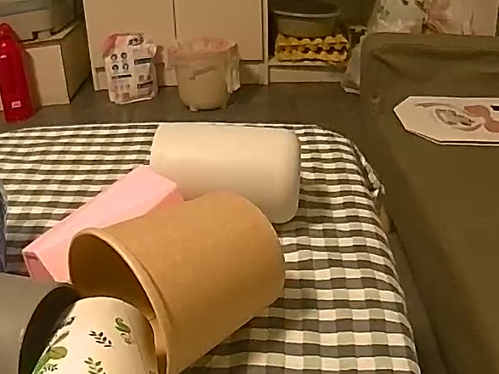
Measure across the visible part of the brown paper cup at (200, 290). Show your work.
True span ~ 7.3 cm
Edges: (142, 216), (233, 332)
Span in the image = sqrt((233 - 142)**2 + (332 - 216)**2) = 147 px
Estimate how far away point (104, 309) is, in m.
0.247
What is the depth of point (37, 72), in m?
1.933
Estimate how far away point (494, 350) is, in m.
0.544
